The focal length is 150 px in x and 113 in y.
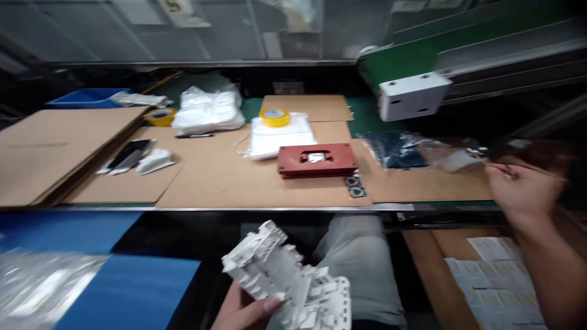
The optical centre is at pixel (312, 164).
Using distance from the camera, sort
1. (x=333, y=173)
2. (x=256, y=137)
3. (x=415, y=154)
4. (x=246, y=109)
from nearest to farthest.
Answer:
(x=333, y=173)
(x=415, y=154)
(x=256, y=137)
(x=246, y=109)

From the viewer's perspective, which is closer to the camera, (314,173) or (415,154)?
(314,173)

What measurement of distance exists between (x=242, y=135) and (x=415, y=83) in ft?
1.711

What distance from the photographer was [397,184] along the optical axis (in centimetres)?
40.4

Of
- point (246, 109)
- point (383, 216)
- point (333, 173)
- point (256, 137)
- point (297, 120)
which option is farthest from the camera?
point (383, 216)

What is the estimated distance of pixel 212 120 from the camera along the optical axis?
0.522 m

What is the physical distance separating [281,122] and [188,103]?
41.6cm

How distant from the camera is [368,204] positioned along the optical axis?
0.371 meters

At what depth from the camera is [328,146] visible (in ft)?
1.388

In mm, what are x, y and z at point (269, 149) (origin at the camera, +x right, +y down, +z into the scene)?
(-139, -64, 481)

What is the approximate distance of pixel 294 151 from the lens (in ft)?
1.349

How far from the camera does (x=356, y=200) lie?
14.83 inches

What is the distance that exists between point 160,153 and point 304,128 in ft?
1.584

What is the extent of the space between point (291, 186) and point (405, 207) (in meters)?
0.296

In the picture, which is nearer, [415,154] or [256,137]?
[415,154]

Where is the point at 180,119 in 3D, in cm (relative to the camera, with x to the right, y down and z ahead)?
(-47.1, -21.2, 52.6)

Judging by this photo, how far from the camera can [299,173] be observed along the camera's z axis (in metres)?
0.388

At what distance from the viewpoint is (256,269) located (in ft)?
0.611

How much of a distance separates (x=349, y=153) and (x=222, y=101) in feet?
1.889

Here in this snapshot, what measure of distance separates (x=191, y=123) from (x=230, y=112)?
13.9 cm

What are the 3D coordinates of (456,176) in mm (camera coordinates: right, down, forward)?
(409, 44, 417)

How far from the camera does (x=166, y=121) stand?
0.607 meters

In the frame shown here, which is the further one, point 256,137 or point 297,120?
point 297,120
